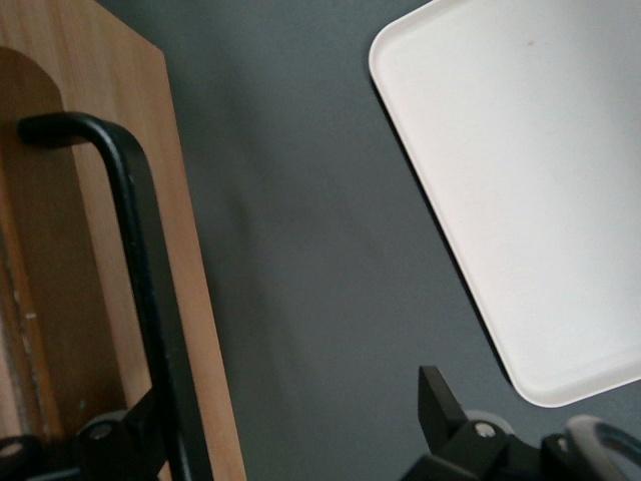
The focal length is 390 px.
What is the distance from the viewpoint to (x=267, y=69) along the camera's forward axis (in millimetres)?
369

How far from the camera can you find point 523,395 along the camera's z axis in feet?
1.197

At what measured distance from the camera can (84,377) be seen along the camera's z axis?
0.399 ft

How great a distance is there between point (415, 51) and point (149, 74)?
23.9 centimetres

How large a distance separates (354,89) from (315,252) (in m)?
0.158

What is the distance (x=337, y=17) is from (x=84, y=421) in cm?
36.5

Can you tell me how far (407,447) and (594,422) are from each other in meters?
0.334

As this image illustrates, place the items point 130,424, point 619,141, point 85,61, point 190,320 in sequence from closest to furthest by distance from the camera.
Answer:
1. point 130,424
2. point 85,61
3. point 190,320
4. point 619,141

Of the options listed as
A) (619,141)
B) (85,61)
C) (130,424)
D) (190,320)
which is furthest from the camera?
(619,141)

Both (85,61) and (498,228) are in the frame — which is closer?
(85,61)

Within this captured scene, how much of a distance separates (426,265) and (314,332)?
0.128 metres

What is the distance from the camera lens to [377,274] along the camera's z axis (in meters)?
0.375

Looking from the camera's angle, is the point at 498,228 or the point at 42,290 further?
the point at 498,228

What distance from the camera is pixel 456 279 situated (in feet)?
1.202

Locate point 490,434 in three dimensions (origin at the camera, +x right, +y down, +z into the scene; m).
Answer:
(0.040, 0.047, 0.093)

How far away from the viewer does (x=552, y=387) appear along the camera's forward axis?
14.31 inches

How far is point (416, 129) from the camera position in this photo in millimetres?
356

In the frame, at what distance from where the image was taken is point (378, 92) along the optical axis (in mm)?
358

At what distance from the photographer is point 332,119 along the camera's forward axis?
366 mm

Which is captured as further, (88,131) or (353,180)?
(353,180)

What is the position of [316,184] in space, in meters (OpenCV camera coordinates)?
(-0.008, -0.054, 0.374)

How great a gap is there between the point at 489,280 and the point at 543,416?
5.68 inches

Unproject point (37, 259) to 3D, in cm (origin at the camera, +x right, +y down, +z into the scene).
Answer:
(-8.5, 0.5, 11.3)
